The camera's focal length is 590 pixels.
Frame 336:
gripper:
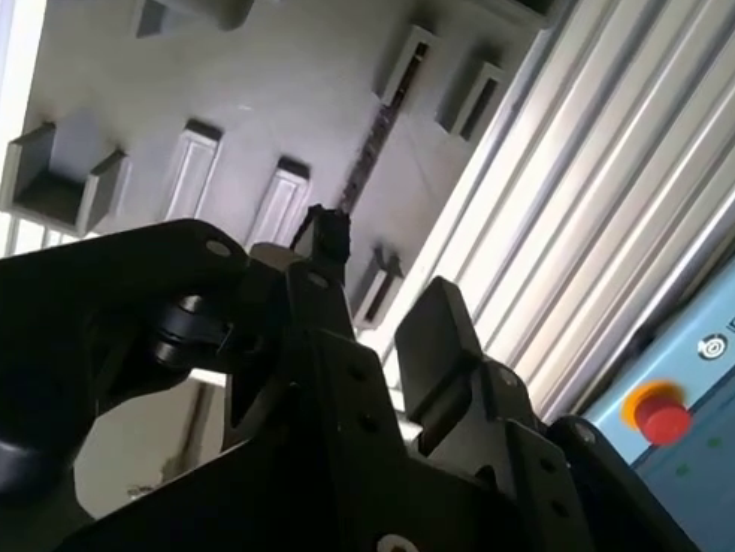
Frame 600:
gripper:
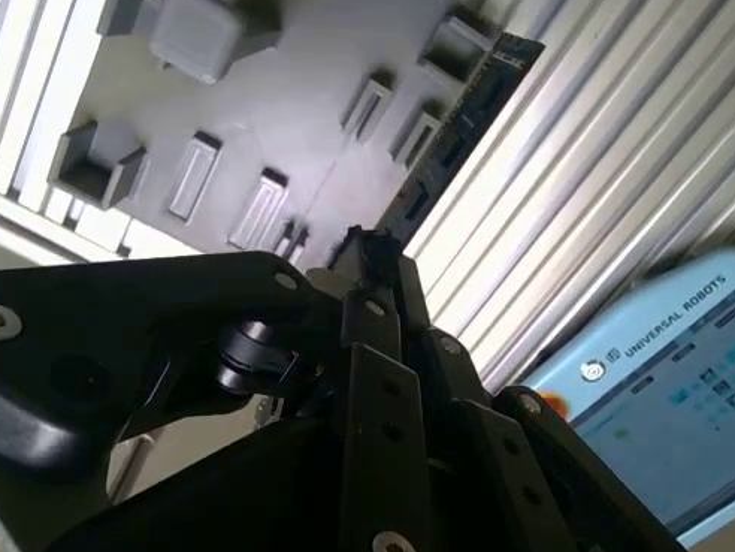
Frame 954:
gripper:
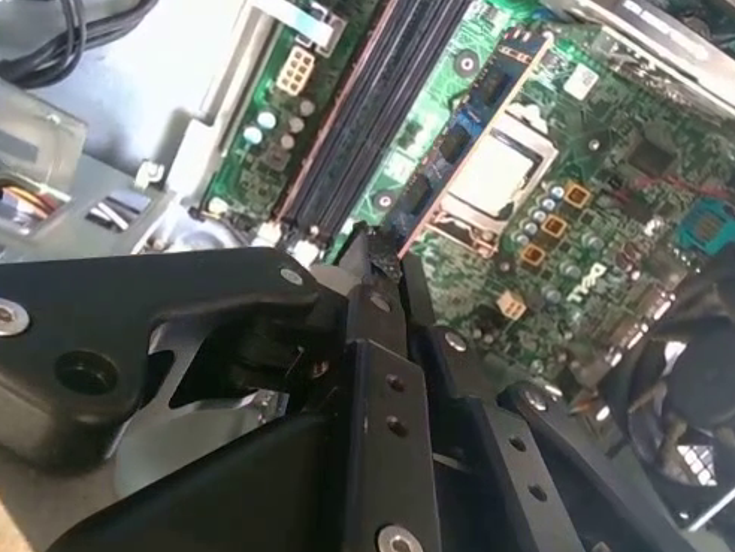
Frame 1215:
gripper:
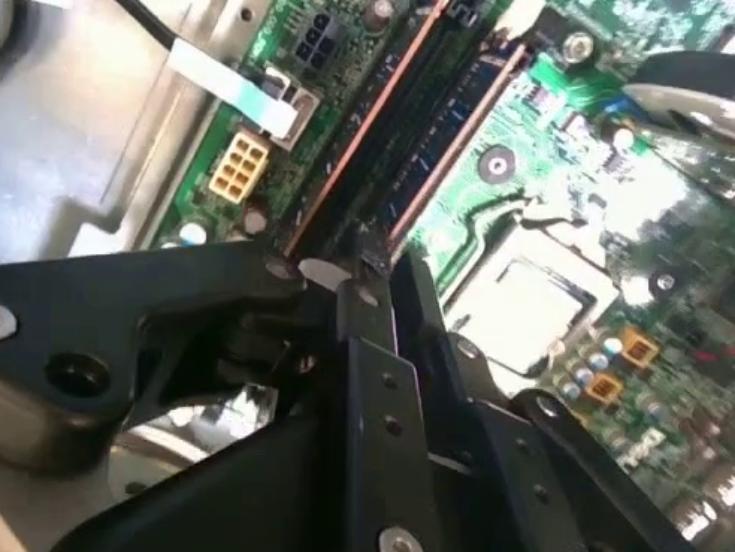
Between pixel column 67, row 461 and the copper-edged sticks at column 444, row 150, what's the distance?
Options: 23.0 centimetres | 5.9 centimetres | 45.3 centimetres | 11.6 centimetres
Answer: 11.6 centimetres
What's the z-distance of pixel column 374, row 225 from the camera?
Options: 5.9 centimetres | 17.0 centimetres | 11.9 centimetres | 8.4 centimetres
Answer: 17.0 centimetres
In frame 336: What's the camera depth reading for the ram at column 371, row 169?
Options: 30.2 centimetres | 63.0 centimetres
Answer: 30.2 centimetres
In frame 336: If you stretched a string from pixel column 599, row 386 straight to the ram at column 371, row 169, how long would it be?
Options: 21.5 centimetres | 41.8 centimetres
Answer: 21.5 centimetres
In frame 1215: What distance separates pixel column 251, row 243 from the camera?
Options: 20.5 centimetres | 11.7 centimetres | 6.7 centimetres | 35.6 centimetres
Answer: 11.7 centimetres
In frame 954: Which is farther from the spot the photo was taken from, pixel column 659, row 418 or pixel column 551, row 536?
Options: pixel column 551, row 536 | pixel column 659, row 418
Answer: pixel column 659, row 418
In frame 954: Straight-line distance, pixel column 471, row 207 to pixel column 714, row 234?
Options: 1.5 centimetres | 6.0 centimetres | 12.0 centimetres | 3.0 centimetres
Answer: 12.0 centimetres
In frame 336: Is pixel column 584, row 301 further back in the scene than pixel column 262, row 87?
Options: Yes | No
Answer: Yes
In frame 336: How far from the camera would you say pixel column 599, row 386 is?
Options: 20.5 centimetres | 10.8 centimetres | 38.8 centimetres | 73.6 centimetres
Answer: 38.8 centimetres
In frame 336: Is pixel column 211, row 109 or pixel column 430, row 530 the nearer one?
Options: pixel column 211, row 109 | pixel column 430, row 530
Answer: pixel column 430, row 530
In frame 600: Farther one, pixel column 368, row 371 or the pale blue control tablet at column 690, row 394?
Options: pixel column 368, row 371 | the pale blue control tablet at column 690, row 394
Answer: the pale blue control tablet at column 690, row 394
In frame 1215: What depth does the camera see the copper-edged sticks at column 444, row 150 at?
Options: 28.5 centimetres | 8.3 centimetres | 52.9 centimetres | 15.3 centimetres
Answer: 15.3 centimetres
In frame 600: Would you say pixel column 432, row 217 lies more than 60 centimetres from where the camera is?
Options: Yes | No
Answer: No
